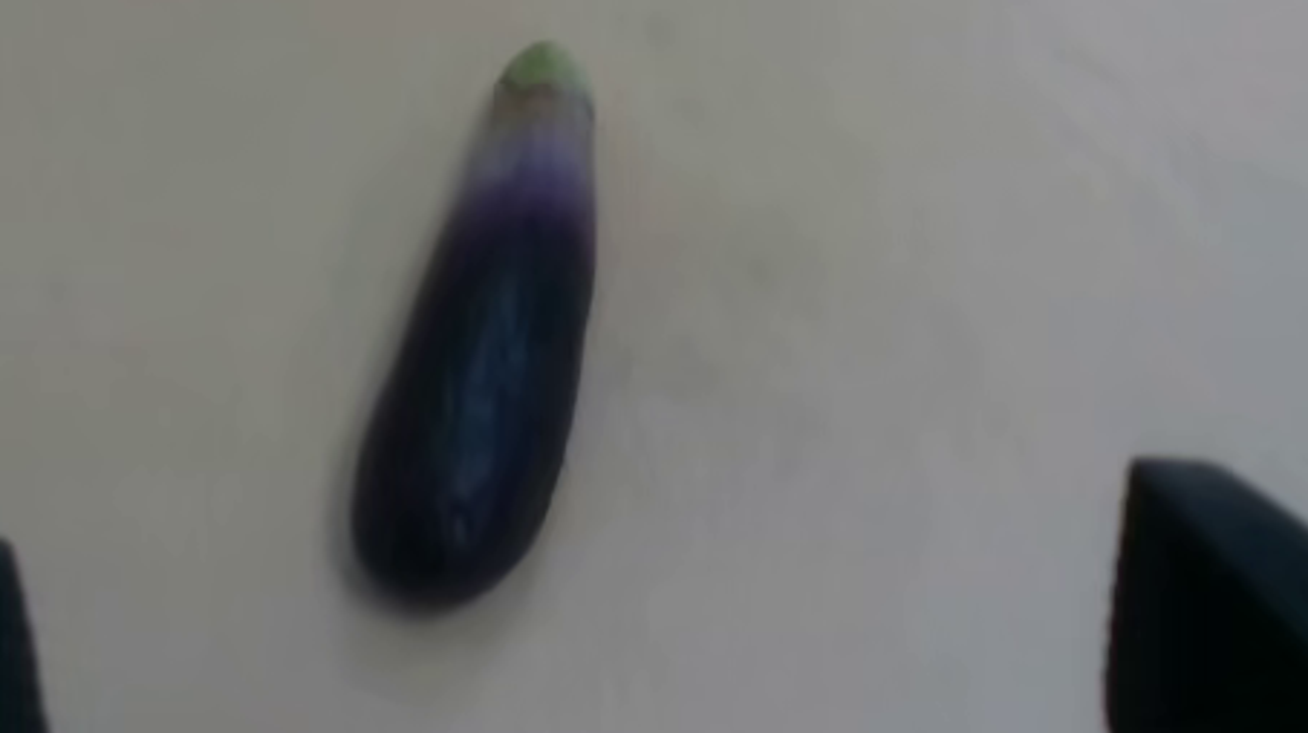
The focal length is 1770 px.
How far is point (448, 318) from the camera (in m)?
0.405
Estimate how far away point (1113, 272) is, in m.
0.441
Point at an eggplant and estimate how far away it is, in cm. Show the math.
Pixel: (477, 405)
Edge pixels: (417, 303), (582, 358)
Span in the image = √((582 - 417)² + (358 - 303)²) = 174 px
True span ≈ 4.0 cm
Depth = focal length · true span / span in the image = 1770 · 4.0 / 174 = 40.7 cm
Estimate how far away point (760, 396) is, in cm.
42.7
